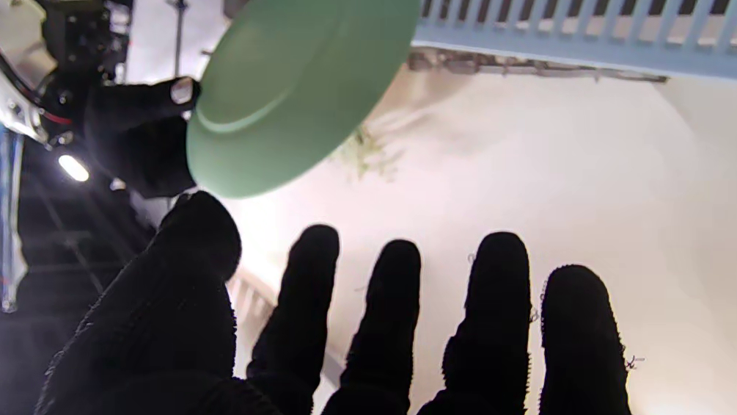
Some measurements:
Estimate how far from the lens the point at <443, 175> is. Give it in inches.
It's 26.2 in away.
How much more remote from the camera is the point at <31, 268> than the point at <648, 333>? Give it in inches.
114.1 in farther.
Say which is nearer to the lens: the point at <353, 289> or the point at <644, 106>.
Closer: the point at <644, 106>
When you look at this photo, can you tell me which of the two, the point at <352, 284> or the point at <75, 311>, is positioned farther away from the camera that took it?
The farther one is the point at <75, 311>.
Let me check the distance from the point at <648, 333> to the point at <353, 289>. Give it in inches.
About 19.0 in apart.
Report the point-to-point distance between the point at <644, 106> and the point at <31, 268>. Give it in inches.
Roughly 173.5 in.
